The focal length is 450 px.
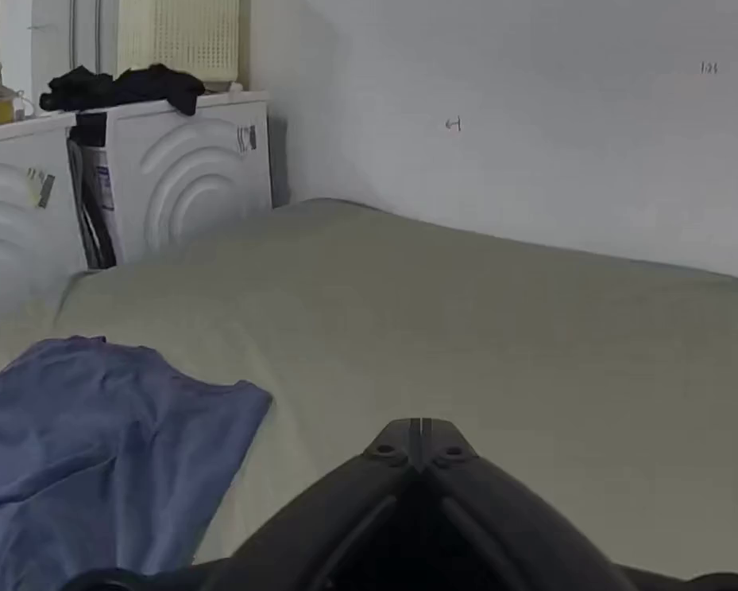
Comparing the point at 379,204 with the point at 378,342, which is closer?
the point at 378,342

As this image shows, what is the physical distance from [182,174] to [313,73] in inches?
21.45

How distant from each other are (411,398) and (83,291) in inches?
26.24

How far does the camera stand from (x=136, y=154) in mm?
994

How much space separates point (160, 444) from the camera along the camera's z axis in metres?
0.45

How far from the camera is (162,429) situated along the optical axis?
0.47 meters

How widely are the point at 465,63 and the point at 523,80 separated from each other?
0.544 ft

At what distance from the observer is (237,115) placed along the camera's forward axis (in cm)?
123.1

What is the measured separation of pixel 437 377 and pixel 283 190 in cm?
118.9

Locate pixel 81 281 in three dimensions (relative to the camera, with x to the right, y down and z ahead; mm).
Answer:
(-596, -9, 824)

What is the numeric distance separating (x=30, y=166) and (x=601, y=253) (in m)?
1.35

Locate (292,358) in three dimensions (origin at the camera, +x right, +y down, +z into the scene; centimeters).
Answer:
(-10.4, 8.6, 61.2)

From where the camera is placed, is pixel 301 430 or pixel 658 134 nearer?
pixel 301 430

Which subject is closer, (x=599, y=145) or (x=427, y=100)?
(x=599, y=145)

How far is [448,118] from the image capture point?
3.701ft

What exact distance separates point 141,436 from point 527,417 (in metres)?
0.43

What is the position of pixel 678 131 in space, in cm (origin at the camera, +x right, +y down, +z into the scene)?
(69.4, -35.3, 80.6)

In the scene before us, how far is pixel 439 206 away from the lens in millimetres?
1241

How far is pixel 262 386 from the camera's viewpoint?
1.832 ft

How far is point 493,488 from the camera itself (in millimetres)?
80

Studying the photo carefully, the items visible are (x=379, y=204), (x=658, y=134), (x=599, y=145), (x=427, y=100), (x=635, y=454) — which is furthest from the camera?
(x=379, y=204)

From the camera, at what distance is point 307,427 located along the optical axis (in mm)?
491

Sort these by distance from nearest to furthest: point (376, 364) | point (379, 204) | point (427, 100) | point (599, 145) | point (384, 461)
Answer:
point (384, 461) < point (376, 364) < point (599, 145) < point (427, 100) < point (379, 204)
